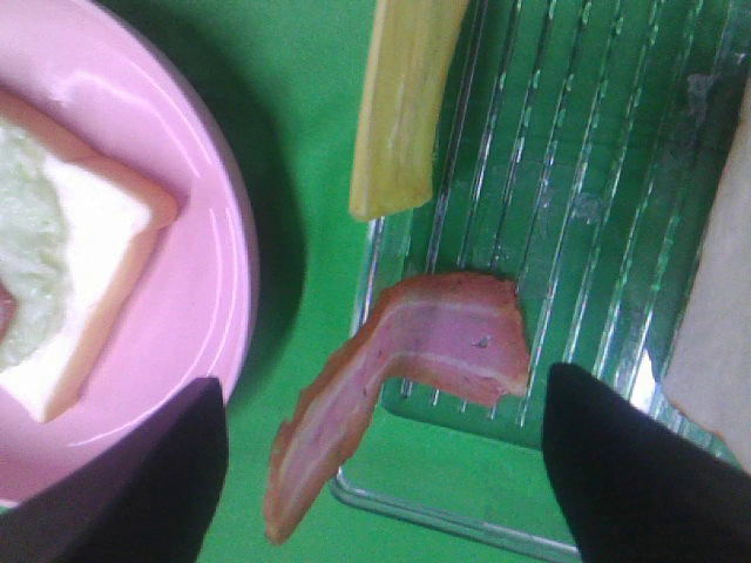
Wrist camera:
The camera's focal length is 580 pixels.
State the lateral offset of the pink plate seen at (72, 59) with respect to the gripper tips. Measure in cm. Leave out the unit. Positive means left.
11
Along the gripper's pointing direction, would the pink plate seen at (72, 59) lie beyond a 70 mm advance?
yes
